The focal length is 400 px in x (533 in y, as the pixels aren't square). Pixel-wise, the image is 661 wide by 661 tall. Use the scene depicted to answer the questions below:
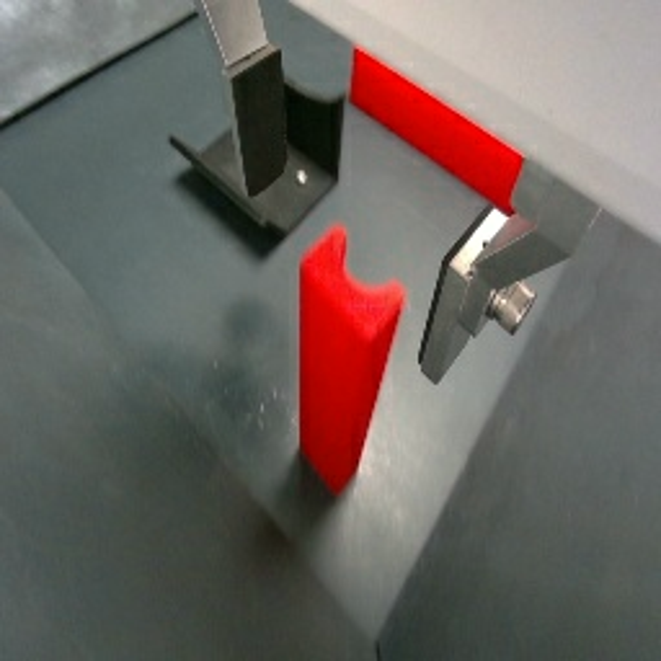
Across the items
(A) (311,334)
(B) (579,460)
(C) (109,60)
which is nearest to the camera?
(A) (311,334)

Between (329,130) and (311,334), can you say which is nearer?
(311,334)

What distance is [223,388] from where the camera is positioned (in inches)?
11.90

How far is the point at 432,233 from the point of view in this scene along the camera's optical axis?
379mm

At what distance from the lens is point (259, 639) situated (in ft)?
0.633

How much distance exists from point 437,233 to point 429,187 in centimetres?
4.8

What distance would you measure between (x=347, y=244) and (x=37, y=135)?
33.3 cm

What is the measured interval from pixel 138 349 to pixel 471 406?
0.258 meters

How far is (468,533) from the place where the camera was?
0.240m

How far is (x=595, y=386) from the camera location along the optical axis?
0.836 feet

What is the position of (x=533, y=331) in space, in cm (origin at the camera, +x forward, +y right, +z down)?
(33.7, 17.7, 0.1)

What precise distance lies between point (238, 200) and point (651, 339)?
0.303 meters

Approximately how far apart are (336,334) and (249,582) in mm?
120

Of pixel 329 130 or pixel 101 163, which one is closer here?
pixel 329 130

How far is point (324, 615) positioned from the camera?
0.739ft

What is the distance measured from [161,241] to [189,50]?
23.7cm

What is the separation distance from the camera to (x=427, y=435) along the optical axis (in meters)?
0.294

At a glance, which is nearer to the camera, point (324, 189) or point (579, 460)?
point (579, 460)

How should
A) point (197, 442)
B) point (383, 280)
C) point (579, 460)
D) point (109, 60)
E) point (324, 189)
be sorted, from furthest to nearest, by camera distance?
1. point (109, 60)
2. point (324, 189)
3. point (383, 280)
4. point (197, 442)
5. point (579, 460)

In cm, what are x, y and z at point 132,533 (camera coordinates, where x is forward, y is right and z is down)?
(19.5, -9.2, 7.4)

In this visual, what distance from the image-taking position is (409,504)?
27.2 cm

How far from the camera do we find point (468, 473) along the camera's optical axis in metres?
0.269

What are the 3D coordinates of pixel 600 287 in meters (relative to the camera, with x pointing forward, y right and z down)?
(0.313, 0.218, -0.025)
